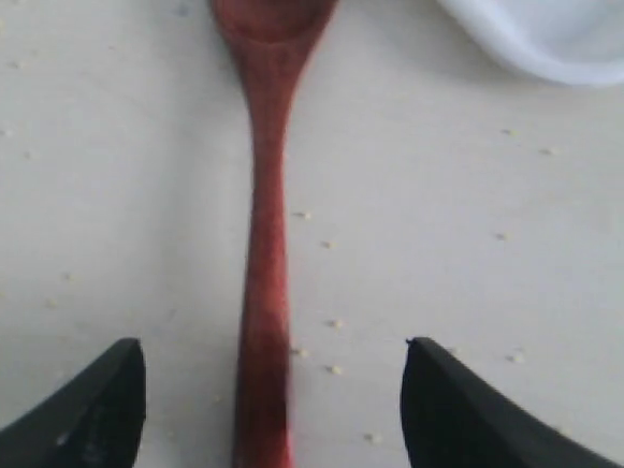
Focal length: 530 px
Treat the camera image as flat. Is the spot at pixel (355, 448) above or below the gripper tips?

Below

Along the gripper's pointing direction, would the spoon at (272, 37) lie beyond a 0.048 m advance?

Yes

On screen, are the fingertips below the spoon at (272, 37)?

Yes

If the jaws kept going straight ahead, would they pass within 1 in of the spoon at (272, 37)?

No

